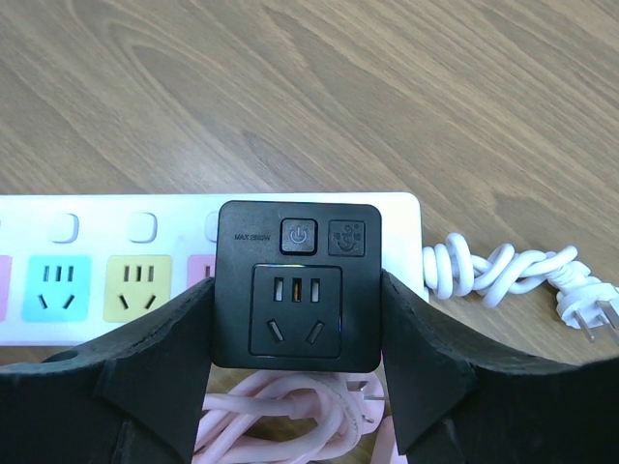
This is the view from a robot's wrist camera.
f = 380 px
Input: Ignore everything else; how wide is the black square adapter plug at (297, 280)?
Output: around 2.2 inches
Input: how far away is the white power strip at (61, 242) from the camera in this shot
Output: around 7.7 inches
